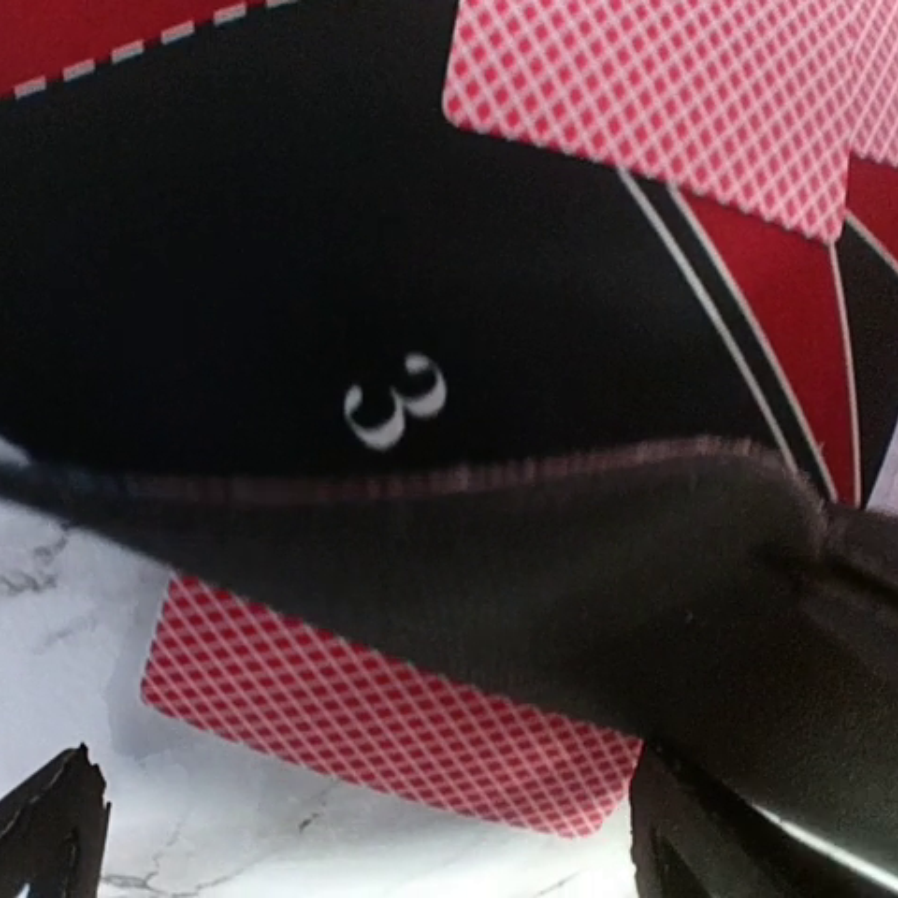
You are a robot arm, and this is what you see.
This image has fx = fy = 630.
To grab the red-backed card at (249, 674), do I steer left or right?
left
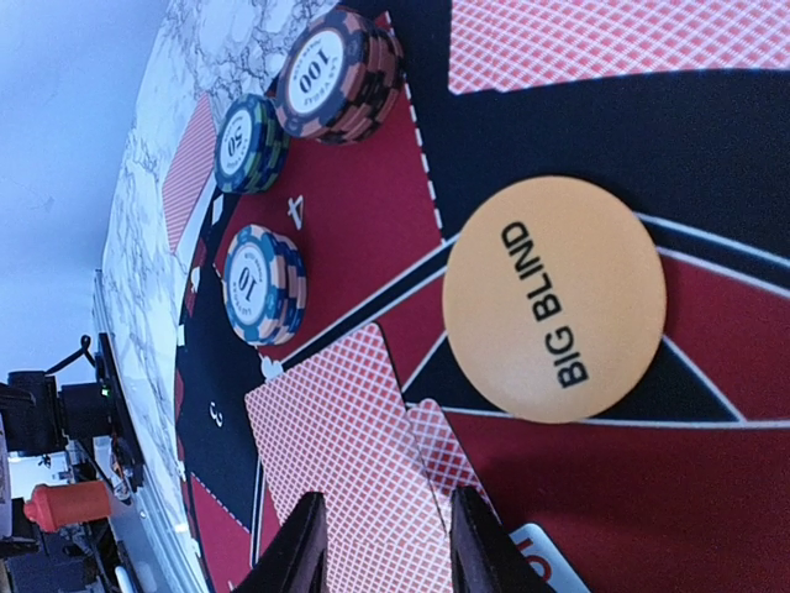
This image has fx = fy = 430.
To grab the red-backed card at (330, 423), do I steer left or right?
left
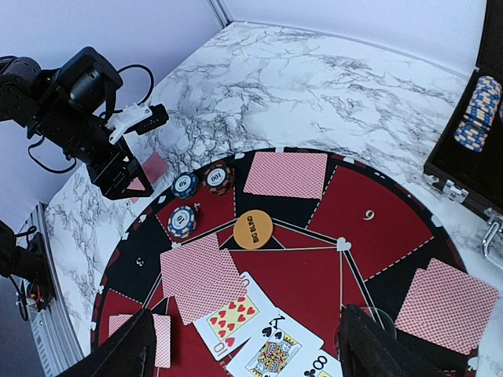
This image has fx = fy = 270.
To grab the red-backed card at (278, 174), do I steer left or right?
right
